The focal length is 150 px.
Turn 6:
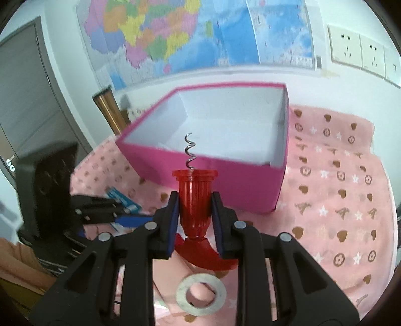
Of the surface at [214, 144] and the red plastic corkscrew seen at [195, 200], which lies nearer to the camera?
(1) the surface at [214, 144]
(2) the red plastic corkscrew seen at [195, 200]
(2) the red plastic corkscrew seen at [195, 200]
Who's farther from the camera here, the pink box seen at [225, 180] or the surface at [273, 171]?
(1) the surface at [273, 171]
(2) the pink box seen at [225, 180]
(2) the pink box seen at [225, 180]
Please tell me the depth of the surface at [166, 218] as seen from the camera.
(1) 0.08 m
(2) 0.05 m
(1) 0.08 m
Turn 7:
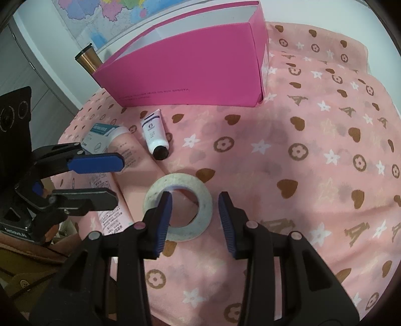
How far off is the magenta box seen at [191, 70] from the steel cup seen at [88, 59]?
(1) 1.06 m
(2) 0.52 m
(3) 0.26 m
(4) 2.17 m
(2) 0.52 m
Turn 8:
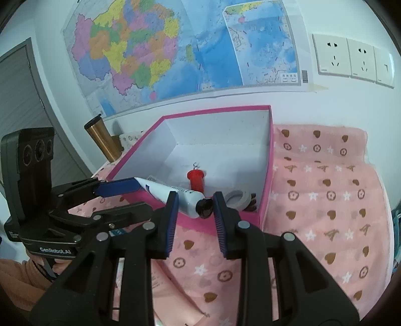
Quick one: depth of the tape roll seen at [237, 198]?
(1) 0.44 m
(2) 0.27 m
(2) 0.27 m
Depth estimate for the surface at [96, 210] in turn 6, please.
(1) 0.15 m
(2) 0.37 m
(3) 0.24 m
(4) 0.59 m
(1) 0.15 m
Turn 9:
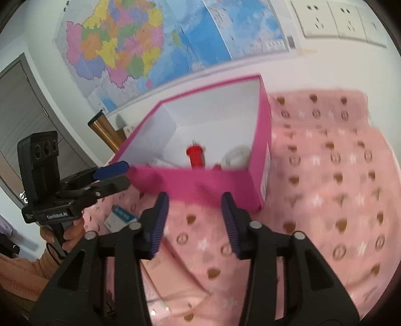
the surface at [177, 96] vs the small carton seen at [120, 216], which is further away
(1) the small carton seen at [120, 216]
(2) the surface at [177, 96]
(2) the surface at [177, 96]
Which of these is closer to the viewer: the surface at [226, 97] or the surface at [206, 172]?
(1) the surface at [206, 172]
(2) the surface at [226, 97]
(1) the surface at [206, 172]
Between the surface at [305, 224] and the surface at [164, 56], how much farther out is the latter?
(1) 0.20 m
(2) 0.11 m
(1) 0.20 m
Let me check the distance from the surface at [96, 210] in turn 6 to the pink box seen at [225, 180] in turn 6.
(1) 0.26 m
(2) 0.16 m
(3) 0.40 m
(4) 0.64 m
(2) 0.16 m
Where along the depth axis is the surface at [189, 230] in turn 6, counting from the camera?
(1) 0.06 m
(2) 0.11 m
(2) 0.11 m
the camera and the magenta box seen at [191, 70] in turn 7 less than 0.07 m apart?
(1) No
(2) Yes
(1) No
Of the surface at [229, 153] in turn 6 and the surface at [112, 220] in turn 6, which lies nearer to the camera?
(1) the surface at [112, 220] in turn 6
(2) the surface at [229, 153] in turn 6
(1) the surface at [112, 220] in turn 6
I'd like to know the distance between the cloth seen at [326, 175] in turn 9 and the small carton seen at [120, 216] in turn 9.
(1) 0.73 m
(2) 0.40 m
(2) 0.40 m
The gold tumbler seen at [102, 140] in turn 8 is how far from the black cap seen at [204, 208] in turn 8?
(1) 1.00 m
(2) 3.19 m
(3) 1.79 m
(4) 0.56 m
(4) 0.56 m
